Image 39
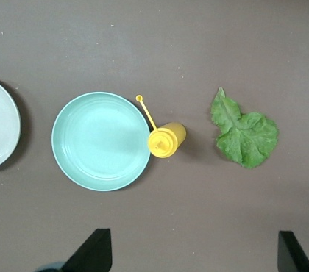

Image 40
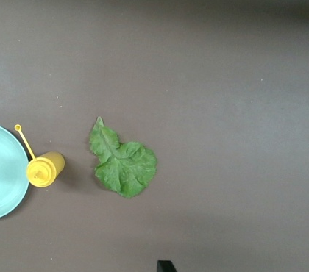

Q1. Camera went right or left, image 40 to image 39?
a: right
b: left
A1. b

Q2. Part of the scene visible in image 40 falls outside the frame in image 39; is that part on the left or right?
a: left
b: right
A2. b

